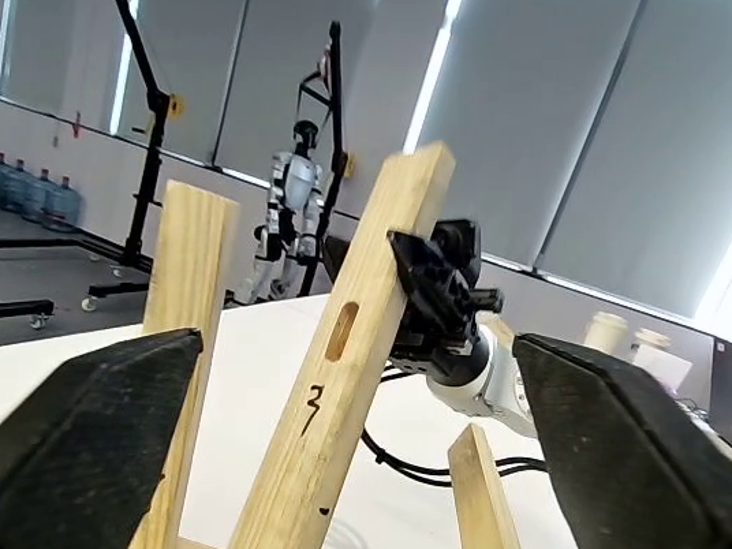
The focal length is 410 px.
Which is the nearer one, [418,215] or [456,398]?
[418,215]

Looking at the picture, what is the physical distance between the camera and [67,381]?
0.06m

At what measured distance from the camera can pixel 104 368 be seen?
0.07 m

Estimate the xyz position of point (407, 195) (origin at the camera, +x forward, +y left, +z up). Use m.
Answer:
(0.219, -0.022, 0.040)

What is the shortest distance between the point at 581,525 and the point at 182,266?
20.3cm

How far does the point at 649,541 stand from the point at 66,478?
0.255 feet

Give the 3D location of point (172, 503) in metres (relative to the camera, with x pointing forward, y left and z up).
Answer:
(0.225, 0.109, -0.129)

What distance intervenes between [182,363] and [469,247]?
0.20 m

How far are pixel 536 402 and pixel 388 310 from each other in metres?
0.11

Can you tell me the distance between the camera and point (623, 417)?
0.196 feet

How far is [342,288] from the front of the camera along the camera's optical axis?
209mm

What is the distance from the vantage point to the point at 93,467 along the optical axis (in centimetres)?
5.9

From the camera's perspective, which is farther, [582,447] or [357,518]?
[357,518]

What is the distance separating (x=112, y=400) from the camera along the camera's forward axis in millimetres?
64

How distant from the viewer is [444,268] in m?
0.22

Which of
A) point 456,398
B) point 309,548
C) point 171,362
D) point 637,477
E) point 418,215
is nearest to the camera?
point 637,477

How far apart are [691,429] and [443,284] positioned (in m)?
0.17

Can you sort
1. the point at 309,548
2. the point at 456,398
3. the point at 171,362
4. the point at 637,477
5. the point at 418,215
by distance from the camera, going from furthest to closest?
the point at 456,398, the point at 418,215, the point at 309,548, the point at 171,362, the point at 637,477

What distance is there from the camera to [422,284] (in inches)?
8.18

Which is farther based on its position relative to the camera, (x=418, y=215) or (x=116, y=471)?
(x=418, y=215)

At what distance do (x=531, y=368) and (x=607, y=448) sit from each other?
0.090 feet

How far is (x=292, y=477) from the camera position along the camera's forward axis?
0.17m

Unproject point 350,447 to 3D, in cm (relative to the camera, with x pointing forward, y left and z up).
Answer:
(18.1, 0.7, -7.8)
